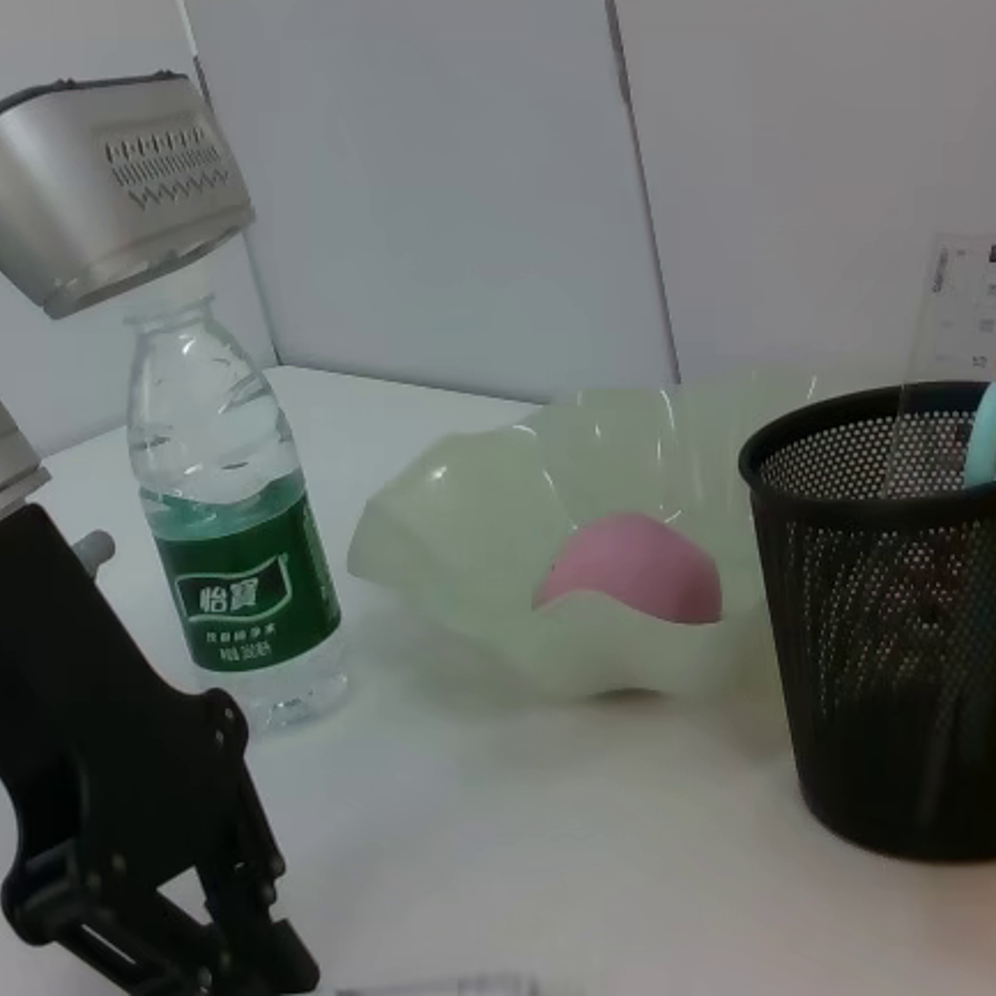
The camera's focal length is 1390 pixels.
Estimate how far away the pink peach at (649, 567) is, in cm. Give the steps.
Real size ~ 5.4 cm
Endpoints: (558, 556), (717, 576)
Apparent size = sqrt((717 - 558)**2 + (576 - 556)**2) = 160 px
Depth = focal length * real size / apparent size = 1390 * 5.4 / 160 = 46.9 cm
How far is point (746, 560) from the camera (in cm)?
53.3
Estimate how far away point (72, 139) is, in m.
0.297
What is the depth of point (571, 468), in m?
0.594
